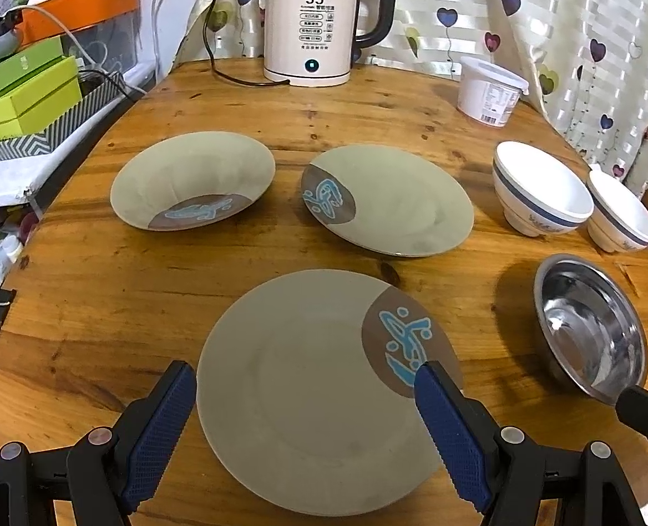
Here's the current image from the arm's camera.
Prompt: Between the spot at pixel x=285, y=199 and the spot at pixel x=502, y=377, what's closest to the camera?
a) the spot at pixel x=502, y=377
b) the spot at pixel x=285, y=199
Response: a

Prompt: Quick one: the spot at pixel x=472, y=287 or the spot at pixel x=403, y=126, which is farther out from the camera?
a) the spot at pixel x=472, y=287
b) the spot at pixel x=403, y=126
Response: b

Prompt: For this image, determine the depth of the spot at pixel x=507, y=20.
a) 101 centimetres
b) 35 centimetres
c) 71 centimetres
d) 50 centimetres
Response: d

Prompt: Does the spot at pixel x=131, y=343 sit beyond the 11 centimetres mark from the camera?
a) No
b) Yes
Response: b

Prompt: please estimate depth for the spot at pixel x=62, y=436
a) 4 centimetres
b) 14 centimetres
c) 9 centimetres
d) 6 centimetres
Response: b

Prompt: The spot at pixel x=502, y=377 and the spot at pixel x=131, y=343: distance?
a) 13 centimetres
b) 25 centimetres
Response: b

